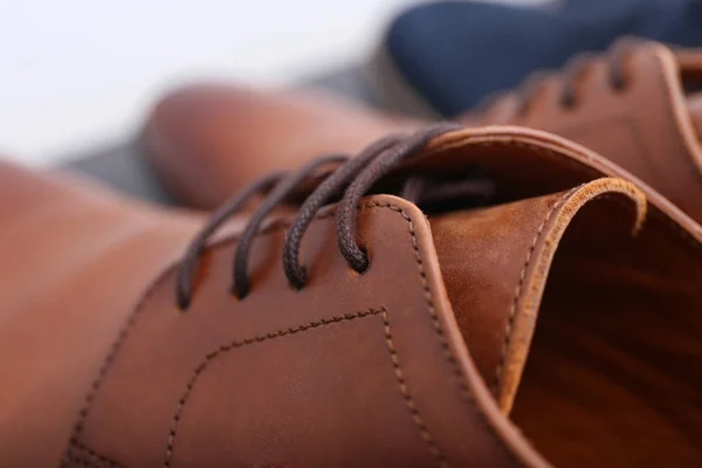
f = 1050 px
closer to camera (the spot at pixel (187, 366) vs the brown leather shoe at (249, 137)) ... The spot at pixel (187, 366).
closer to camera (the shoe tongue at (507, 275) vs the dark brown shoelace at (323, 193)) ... The shoe tongue.
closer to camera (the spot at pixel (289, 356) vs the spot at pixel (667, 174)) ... The spot at pixel (289, 356).
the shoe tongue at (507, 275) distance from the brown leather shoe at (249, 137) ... 17.3 cm.
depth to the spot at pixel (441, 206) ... 21.8 cm.
